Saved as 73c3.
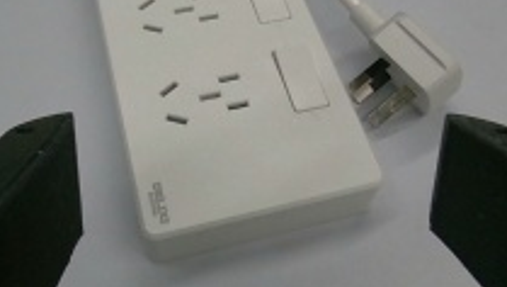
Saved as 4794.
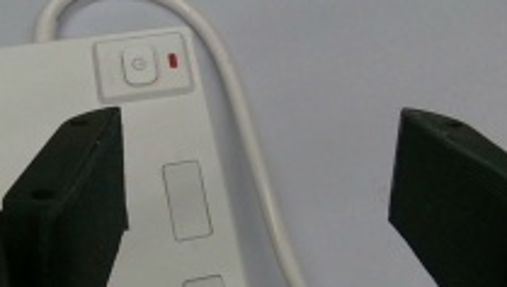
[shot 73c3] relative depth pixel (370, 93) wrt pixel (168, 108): 0.032 meters
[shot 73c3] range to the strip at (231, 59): 0.207 meters
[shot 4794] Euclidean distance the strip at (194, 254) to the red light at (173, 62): 0.080 meters
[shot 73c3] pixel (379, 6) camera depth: 0.257 meters
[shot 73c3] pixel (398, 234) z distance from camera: 0.203 meters
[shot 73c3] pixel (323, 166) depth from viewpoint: 0.188 meters
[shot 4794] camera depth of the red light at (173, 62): 0.218 meters
